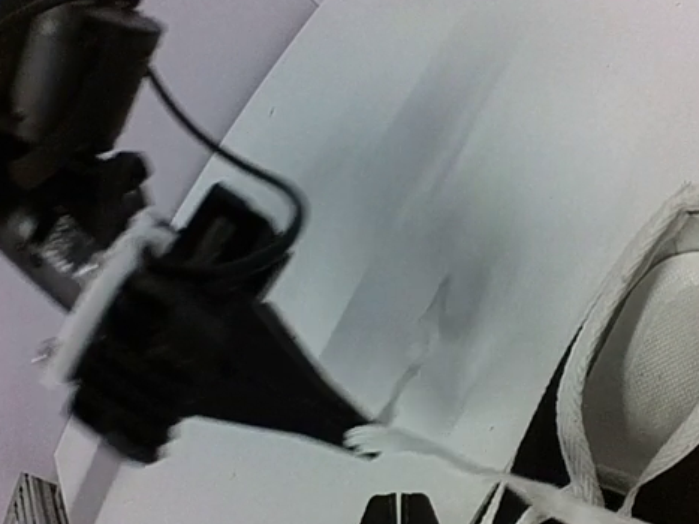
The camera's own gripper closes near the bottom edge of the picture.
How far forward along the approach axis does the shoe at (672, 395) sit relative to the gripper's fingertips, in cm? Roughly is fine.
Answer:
About 5 centimetres.
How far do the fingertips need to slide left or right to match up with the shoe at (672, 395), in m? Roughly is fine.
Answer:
0.09 metres to the right.
